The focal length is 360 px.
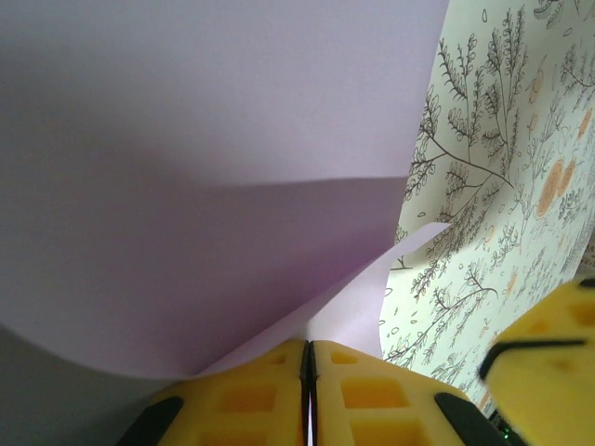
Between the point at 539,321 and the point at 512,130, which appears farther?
the point at 512,130

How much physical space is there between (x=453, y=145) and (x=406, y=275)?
4.6 cm

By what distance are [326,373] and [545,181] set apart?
21.2 cm

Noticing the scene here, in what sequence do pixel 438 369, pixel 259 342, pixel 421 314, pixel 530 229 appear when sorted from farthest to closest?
pixel 530 229 → pixel 438 369 → pixel 421 314 → pixel 259 342

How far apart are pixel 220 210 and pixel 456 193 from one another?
0.321 feet

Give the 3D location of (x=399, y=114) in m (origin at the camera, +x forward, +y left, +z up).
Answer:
(0.091, -0.025, 0.027)

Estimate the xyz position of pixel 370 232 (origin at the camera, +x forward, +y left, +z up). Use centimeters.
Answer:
(9.9, -1.9, -0.2)

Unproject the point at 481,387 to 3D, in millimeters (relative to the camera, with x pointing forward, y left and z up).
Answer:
(290, -146, -133)

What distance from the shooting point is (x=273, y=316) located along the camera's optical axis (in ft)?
0.27

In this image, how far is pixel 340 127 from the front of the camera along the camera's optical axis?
0.08 meters

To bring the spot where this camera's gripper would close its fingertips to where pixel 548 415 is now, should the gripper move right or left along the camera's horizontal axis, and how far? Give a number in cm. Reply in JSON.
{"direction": "right", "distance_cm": 5.7}

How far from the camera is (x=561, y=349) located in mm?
88

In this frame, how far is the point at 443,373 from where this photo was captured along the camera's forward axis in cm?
19.8

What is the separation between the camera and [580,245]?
1.466 ft

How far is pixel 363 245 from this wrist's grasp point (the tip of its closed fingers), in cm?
3.2

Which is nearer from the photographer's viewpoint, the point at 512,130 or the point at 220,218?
the point at 220,218

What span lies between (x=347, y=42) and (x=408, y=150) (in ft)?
0.13

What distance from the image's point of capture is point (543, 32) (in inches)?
5.51

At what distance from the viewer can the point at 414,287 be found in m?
0.13

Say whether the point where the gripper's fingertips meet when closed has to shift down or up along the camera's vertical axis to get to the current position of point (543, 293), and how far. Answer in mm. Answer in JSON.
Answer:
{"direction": "down", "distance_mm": 36}

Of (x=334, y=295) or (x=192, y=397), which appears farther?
(x=334, y=295)

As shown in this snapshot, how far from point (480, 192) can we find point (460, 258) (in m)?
0.03

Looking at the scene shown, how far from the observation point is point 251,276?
7.2 cm

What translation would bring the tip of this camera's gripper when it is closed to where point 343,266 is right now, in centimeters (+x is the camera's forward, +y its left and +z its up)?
(0.0, -0.9, 2.3)

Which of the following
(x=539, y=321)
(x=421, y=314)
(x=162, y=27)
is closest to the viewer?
(x=162, y=27)

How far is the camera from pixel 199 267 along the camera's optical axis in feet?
0.21

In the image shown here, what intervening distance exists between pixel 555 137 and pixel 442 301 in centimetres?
12.5
